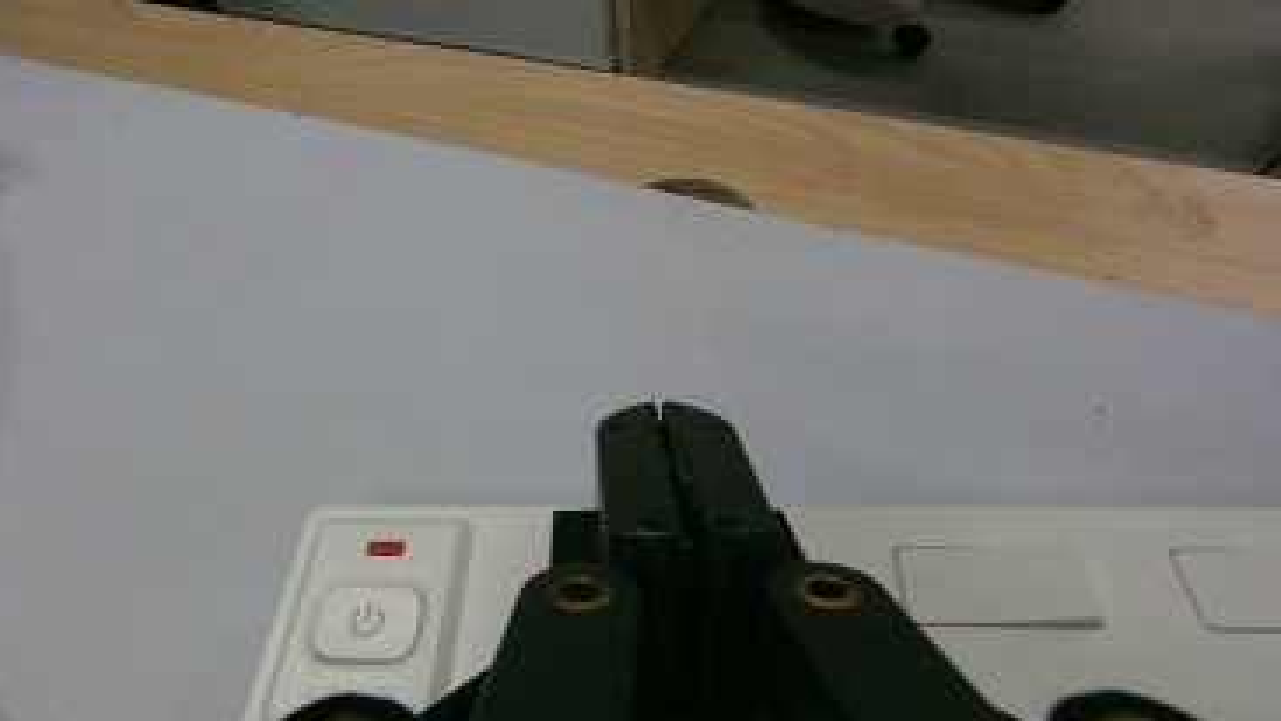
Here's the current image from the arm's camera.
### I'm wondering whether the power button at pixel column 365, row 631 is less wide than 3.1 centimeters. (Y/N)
Y.

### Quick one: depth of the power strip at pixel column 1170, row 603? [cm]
11.8

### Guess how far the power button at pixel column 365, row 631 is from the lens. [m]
0.125

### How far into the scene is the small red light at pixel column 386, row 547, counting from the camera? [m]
0.134

